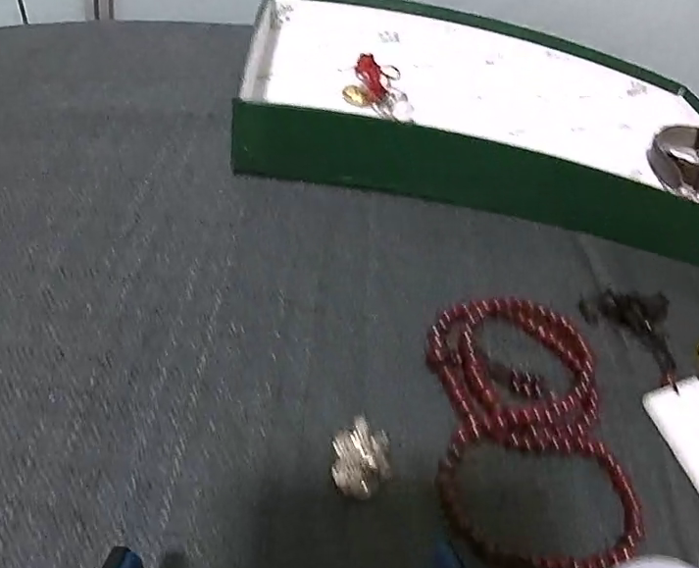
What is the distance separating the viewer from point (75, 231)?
0.701 feet

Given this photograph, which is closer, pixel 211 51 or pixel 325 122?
pixel 325 122

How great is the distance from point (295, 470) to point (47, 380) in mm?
80

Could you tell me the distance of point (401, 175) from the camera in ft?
0.84

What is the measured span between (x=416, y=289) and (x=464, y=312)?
0.02 meters

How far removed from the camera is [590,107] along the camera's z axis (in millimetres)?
407

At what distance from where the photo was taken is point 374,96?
1.055 feet

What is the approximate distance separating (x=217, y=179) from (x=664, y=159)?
0.880 feet

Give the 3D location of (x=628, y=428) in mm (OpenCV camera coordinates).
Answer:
(98, 46, 190)

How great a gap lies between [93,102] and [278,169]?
0.399 ft

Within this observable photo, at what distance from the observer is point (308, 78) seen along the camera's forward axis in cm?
34.1

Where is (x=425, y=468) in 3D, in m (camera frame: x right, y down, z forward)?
(0.022, 0.051, 0.164)

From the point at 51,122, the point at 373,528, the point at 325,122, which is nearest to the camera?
the point at 373,528

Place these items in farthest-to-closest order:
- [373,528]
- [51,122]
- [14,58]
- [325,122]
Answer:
[14,58] → [51,122] → [325,122] → [373,528]

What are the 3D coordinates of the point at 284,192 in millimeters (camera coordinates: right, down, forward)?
(-26, -38, 249)

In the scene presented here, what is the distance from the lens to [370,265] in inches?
8.83

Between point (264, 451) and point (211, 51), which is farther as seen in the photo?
point (211, 51)

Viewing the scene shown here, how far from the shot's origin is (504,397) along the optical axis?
0.610 ft

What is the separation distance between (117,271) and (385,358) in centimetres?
9.8

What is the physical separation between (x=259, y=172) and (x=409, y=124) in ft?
0.22

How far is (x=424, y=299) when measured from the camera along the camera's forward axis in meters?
0.22

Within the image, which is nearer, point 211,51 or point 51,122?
point 51,122

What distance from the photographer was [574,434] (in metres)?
0.18
